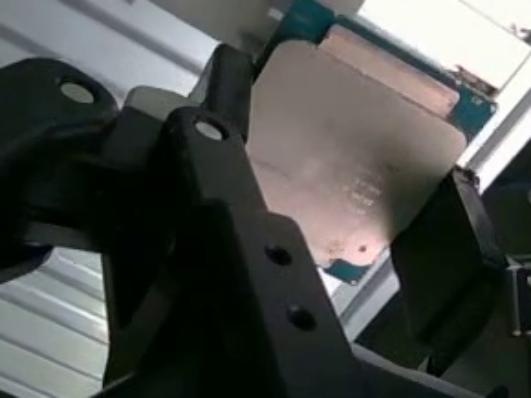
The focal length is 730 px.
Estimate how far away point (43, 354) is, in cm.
56.8
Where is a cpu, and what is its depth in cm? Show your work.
Location: (357, 140)
Opposite edges: (255, 94), (427, 198)
Apparent span = √((427 - 255)² + (198 - 94)²) = 201 px
True span ≈ 4.1 cm
Depth = focal length × true span / apparent span = 730 × 4.1 / 201 = 14.9 cm
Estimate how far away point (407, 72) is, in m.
0.14
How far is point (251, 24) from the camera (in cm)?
41.5
